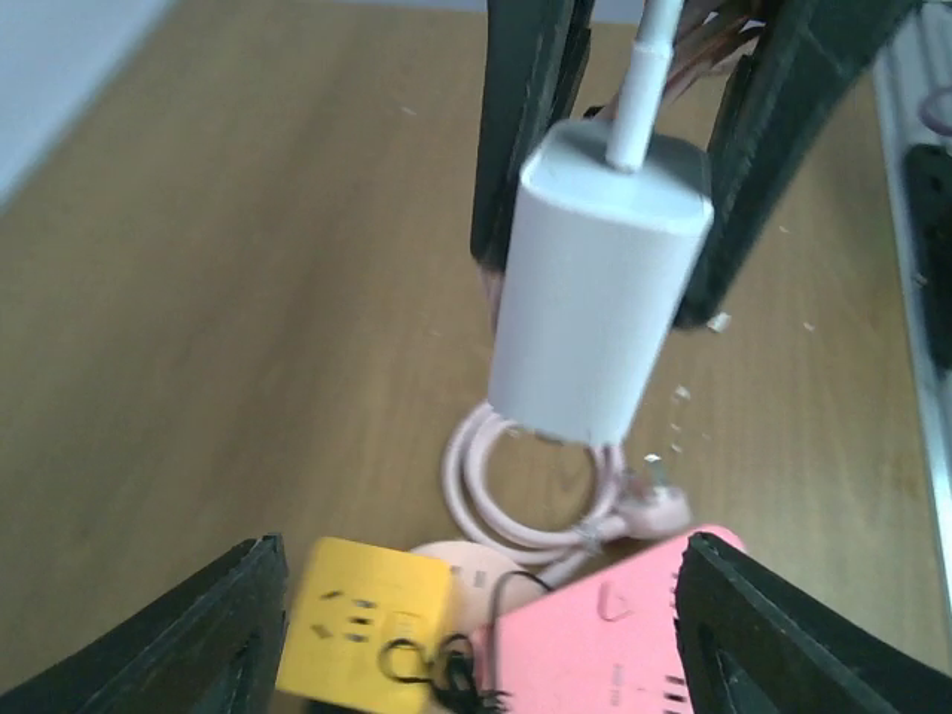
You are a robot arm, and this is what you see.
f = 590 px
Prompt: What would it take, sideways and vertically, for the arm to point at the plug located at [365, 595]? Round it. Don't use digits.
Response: Left: four centimetres / down: eleven centimetres

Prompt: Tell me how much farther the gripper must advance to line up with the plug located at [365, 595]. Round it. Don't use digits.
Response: Ten centimetres

